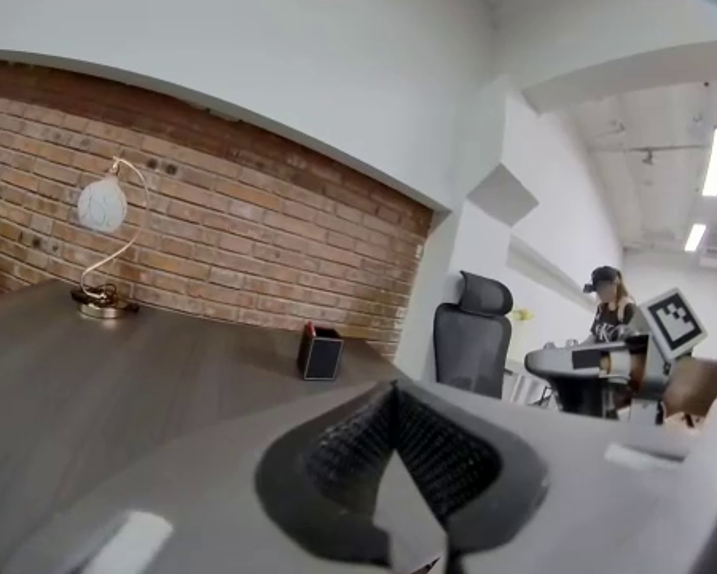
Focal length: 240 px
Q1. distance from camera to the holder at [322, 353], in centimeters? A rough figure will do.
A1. Approx. 59 centimeters

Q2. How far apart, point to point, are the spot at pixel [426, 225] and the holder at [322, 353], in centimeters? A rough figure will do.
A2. Approx. 80 centimeters

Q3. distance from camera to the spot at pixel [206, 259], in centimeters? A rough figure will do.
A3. Approx. 74 centimeters

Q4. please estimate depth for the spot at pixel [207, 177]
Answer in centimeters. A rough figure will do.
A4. Approx. 69 centimeters

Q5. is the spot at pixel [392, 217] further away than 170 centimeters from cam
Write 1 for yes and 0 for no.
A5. 0

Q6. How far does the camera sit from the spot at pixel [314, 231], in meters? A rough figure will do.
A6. Approx. 0.88 meters

